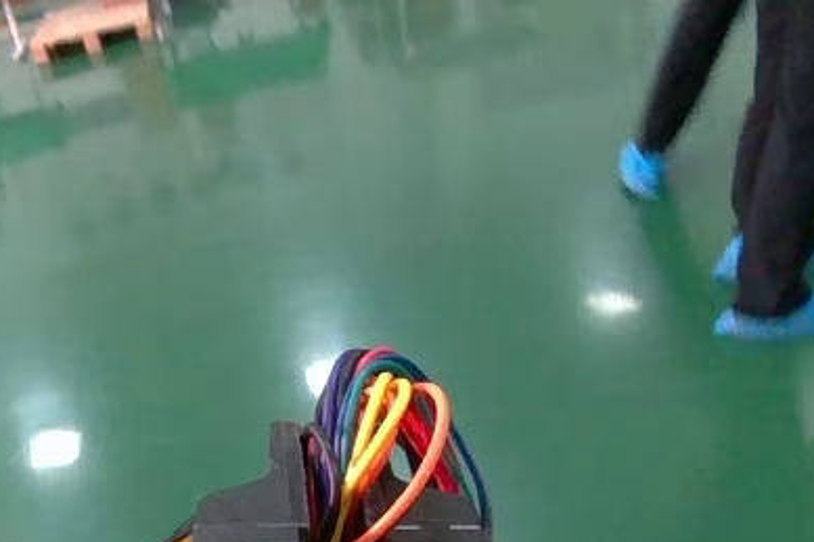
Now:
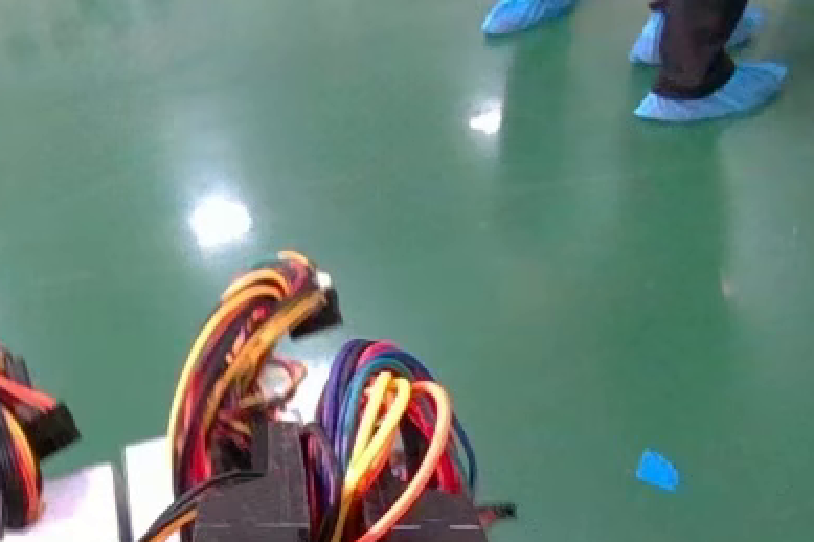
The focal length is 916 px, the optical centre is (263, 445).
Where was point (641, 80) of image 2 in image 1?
[722, 298]
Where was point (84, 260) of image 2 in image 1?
[189, 418]
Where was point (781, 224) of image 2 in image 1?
out of view
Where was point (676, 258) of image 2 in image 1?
[742, 468]
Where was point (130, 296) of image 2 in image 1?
[226, 455]
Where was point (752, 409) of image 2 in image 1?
out of view
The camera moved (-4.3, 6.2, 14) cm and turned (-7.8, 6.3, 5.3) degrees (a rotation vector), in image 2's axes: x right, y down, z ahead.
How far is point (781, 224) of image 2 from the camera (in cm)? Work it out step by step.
Same point in image 1: out of view, so can't triangulate
Estimated depth ≈ 157.9 cm
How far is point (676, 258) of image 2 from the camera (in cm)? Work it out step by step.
Same point in image 1: (742, 468)
Lens distortion: small
With the camera's turn undone = (742, 468) rotated by (7.8, -6.3, -5.3) degrees = (618, 307)
Parallax in x = 618 − 676 = -58 px
Pixels from centre = 618 − 263 = 355 px
Depth = (focal length × move right − pixels from centre × move ahead) / parallax = (916 × (-4.3) − 355 × 14) / (-58) = (-3938.8 − 4970) / (-58) = -8908.8 / (-58) = 153.6 cm
